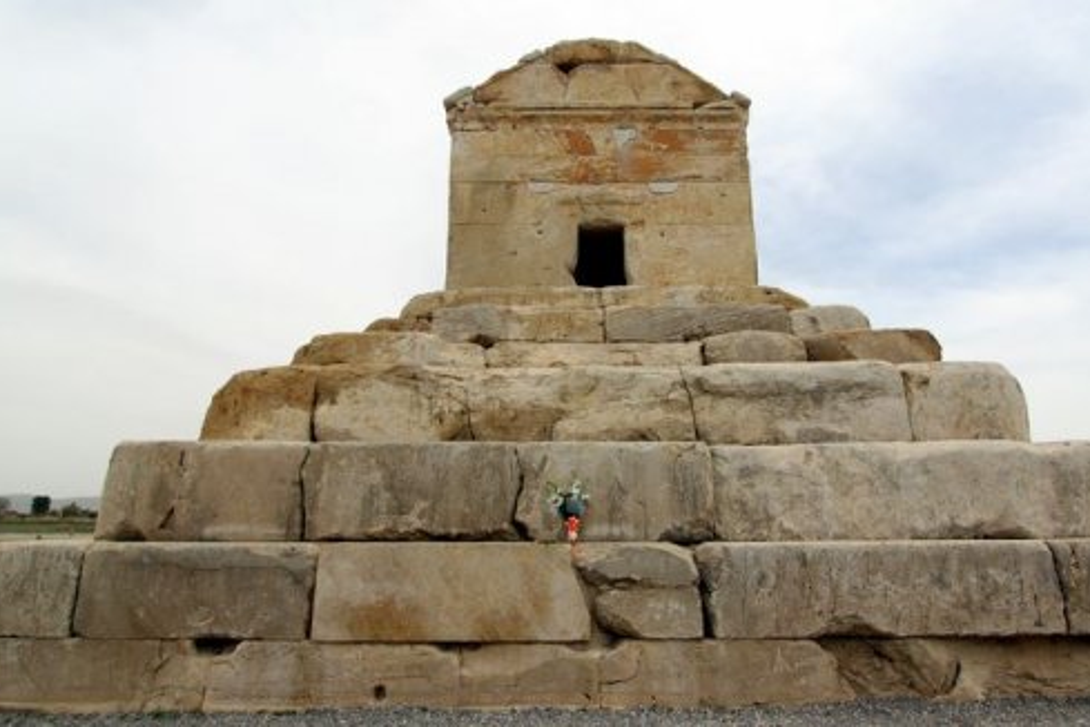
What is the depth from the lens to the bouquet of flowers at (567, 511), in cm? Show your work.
Edge pixels: (554, 485), (575, 542)
Actual size across the view ~ 35.3 cm
Size in pixels = sqrt((575 - 554)**2 + (542 - 485)**2) = 61 px
Focal length ~ 740 px
Distance = focal length * actual size / size in pixels = 740 * 35.3 / 61 = 428.2 cm
